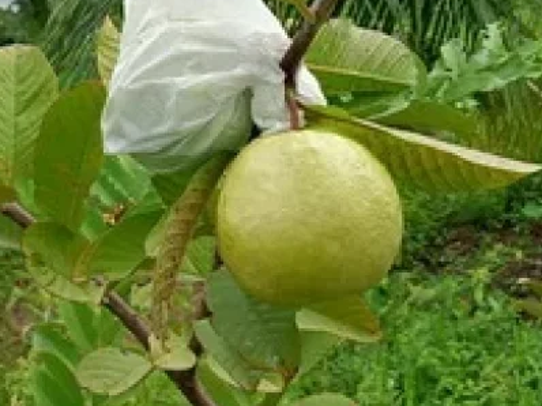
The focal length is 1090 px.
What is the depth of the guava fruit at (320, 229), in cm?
34.1
